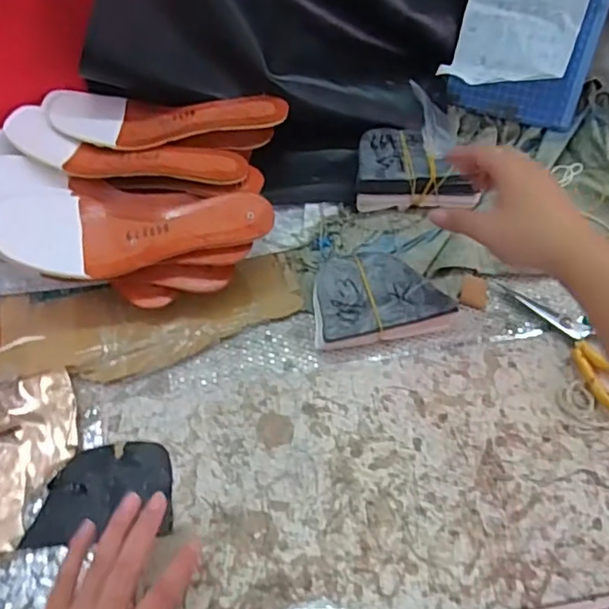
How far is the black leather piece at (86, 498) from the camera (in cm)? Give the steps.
Edge pixels: (21, 539), (173, 522)
Actual size ≈ 12.4 cm
Size in pixels = √((173 - 21)² + (539 - 522)²) = 153 px
Focal length ≈ 590 px
Depth = focal length · actual size / size in pixels = 590 · 12.4 / 153 = 47.8 cm
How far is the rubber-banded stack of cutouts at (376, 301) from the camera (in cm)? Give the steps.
Edge pixels: (315, 321), (458, 302)
Actual size ≈ 13.6 cm
Size in pixels = √((458 - 315)² + (321 - 302)²) = 144 px
Depth = focal length · actual size / size in pixels = 590 · 13.6 / 144 = 55.7 cm
